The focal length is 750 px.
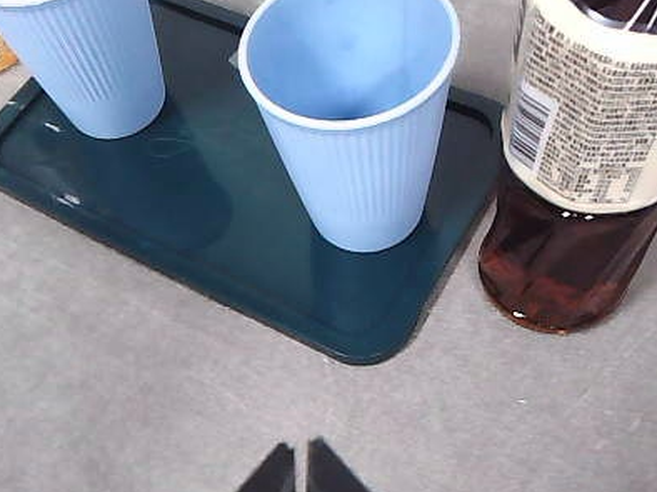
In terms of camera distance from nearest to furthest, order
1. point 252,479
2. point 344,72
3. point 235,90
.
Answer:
point 252,479
point 344,72
point 235,90

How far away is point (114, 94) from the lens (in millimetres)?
385

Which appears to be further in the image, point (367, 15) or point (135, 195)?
point (135, 195)

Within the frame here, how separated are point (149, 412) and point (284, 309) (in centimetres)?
7.8

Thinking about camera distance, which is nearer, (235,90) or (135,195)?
(135,195)

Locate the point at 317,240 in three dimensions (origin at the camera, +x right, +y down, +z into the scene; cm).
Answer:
(-0.5, -0.2, 37.3)

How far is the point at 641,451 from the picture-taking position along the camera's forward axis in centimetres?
31.0

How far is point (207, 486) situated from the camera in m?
0.319

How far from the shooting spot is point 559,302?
31.4 centimetres

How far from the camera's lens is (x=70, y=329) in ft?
1.195

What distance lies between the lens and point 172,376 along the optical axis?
1.137 ft

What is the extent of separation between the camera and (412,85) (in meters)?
0.338

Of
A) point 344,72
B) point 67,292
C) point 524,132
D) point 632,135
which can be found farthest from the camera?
point 67,292

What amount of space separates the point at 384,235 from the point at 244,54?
0.110 metres

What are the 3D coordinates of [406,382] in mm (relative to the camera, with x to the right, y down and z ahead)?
(35, 61, 334)

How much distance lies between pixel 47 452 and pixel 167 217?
13.0cm

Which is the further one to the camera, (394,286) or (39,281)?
(39,281)

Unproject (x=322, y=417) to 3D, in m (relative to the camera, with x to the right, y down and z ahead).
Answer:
(-0.003, 0.076, 0.330)

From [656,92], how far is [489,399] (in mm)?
162

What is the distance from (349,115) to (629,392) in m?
0.178

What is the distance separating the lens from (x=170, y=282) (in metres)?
0.373

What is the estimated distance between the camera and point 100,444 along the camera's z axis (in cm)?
33.3

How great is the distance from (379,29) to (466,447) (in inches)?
7.18
